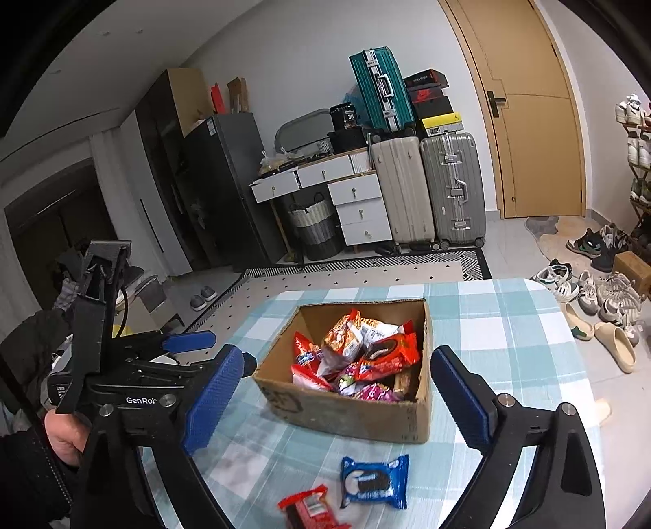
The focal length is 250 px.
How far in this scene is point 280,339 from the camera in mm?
326

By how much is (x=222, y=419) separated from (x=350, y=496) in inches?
10.11

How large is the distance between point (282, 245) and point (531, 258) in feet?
6.474

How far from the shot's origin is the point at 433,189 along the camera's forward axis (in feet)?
4.569

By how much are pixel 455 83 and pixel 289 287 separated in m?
2.025

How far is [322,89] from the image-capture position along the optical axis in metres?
1.612

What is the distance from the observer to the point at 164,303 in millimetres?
1536

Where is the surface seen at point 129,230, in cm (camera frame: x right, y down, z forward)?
(-274.3, -67.8, 239.5)

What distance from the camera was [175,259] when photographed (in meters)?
2.738

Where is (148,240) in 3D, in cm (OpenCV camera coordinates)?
(-258.0, -56.8, 265.9)

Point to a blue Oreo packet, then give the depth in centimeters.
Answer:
(374, 482), 19.1 centimeters

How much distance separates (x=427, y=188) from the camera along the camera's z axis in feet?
4.686

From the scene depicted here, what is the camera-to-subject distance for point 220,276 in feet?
7.814

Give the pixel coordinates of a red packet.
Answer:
(307, 506)

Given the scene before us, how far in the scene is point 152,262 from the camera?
273.9 centimetres

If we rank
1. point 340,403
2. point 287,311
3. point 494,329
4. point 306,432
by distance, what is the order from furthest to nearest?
1. point 287,311
2. point 494,329
3. point 306,432
4. point 340,403

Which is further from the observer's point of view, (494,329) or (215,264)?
(215,264)

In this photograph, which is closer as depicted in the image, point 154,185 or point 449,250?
point 449,250

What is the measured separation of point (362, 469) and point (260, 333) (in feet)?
1.278
